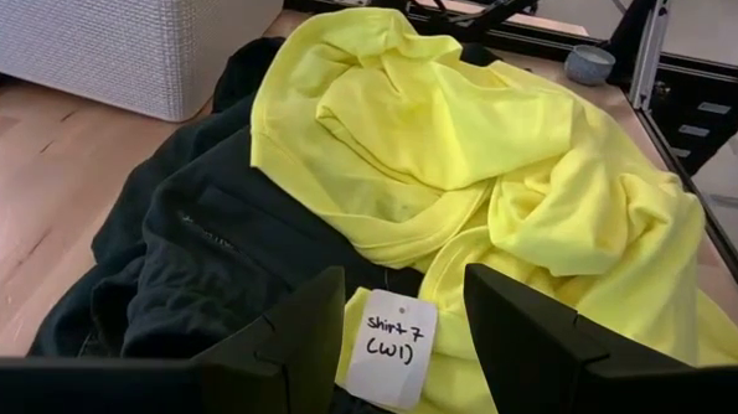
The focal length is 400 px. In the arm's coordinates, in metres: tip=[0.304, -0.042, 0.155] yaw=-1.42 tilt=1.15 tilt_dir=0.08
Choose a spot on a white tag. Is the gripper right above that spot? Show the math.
White tag: pixel (390, 350)
Where the gripper would land: (358, 409)
Error right in the picture ≈ 0.014 m
Error up in the picture ≈ 0.023 m
Picture right, in the arm's axes = (cos(yaw), sin(yaw)) = (cos(-1.42), sin(-1.42)) = (0.150, -0.989)
Picture up, in the arm's axes = (-sin(yaw), cos(yaw)) = (0.989, 0.150)
Move = error right · picture right + error up · picture up = 0.014 · (0.150, -0.989) + 0.023 · (0.989, 0.150) = (0.025, -0.010) m
New position = tip + move = (0.304, -0.042) + (0.025, -0.010) = (0.329, -0.052) m
Length of the move = √(0.025² + (-0.010)²) = 0.027 m
Lined up (within 0.02 m)? 0.027 ≥ 0.02, so no
